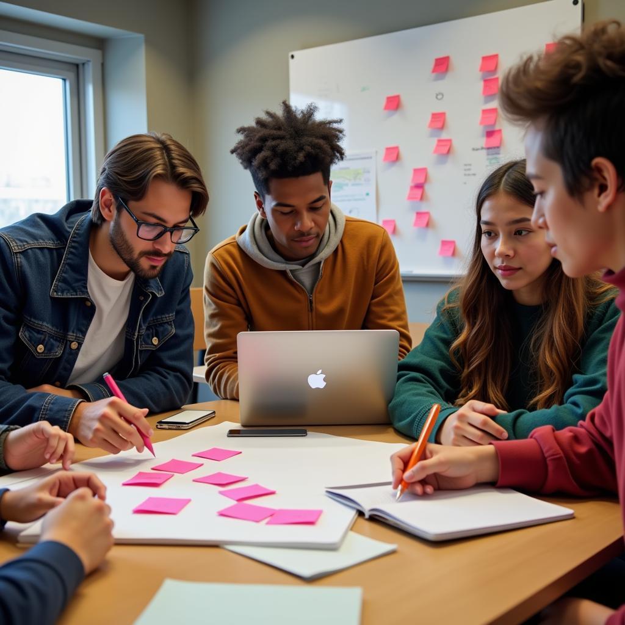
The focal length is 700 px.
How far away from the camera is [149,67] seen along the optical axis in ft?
13.0

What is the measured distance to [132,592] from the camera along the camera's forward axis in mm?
797

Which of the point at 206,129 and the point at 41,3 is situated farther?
the point at 206,129

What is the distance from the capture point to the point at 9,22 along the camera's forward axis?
3555 mm

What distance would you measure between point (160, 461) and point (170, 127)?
3250 mm

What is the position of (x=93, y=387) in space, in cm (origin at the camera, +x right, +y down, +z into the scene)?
(-48, 16, 155)

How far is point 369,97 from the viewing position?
3.52 meters

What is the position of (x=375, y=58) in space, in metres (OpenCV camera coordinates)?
(0.31, -1.25, 3.48)

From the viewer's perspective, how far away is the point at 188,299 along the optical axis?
6.07 feet

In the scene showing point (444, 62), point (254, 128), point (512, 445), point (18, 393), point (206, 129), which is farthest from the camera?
point (206, 129)

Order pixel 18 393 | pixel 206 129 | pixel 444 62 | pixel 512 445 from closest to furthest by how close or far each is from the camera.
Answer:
pixel 512 445
pixel 18 393
pixel 444 62
pixel 206 129

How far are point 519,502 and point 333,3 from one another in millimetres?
3180

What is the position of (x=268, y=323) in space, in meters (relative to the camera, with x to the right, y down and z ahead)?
(-0.13, 0.03, 2.06)

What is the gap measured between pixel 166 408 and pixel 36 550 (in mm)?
893

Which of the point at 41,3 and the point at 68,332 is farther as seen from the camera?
the point at 41,3

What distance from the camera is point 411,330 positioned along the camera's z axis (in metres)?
2.68

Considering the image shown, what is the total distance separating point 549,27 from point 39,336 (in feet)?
7.93

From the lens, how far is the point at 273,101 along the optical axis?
3.94 meters

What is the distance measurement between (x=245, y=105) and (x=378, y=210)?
1106mm

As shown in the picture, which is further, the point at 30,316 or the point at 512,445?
the point at 30,316

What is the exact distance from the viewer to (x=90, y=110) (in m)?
4.04

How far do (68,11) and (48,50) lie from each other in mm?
251

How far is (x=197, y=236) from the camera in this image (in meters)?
4.36
